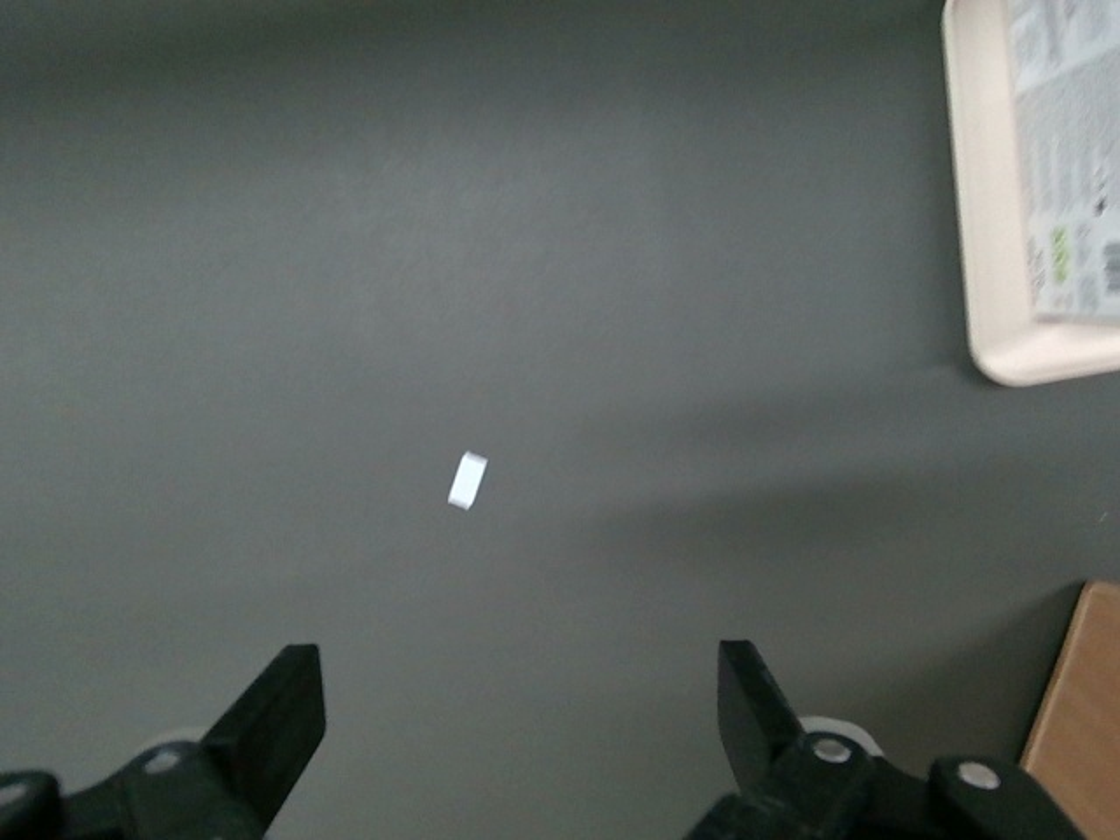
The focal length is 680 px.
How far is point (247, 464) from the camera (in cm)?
50.7
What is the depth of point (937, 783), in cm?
9.6
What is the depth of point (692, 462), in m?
0.484
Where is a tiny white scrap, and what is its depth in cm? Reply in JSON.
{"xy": [468, 480], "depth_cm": 49.7}
